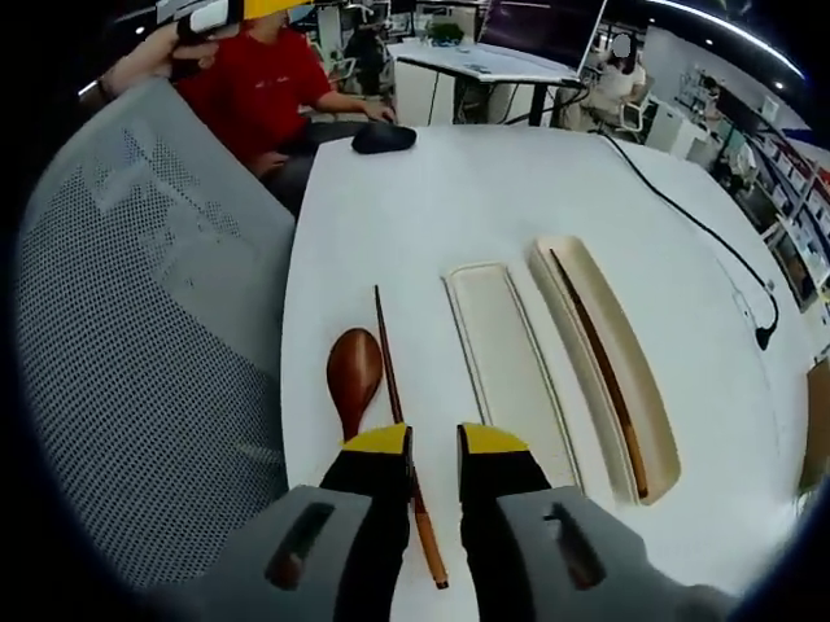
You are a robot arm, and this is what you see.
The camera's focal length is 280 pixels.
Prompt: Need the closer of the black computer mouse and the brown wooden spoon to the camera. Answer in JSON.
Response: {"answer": "brown wooden spoon"}

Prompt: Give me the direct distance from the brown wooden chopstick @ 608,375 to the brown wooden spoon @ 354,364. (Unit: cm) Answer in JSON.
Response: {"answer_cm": 18.7}

